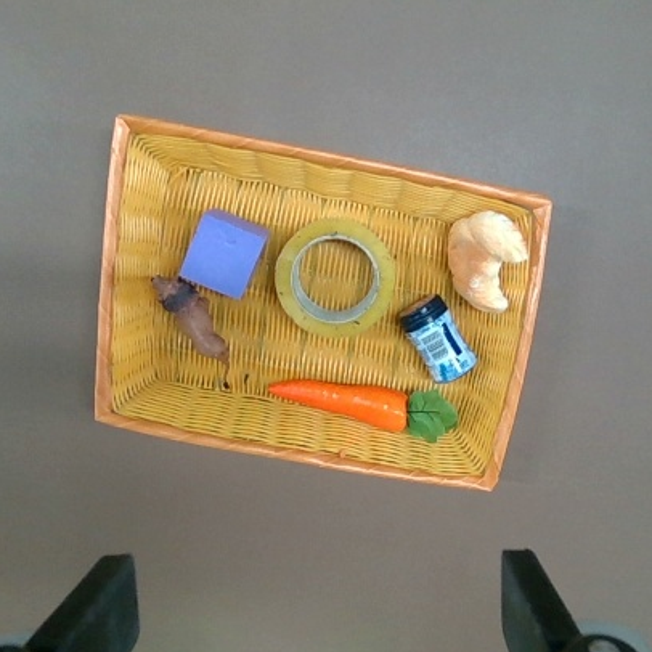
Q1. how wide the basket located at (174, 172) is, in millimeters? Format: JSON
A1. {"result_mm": 396}

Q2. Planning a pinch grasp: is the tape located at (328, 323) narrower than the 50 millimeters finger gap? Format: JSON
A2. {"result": false}

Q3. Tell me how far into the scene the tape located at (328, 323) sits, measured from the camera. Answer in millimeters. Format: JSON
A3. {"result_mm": 587}

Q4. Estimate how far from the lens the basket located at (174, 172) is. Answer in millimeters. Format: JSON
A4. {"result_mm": 597}

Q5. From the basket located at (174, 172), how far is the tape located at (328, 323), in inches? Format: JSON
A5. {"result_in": 8.2}

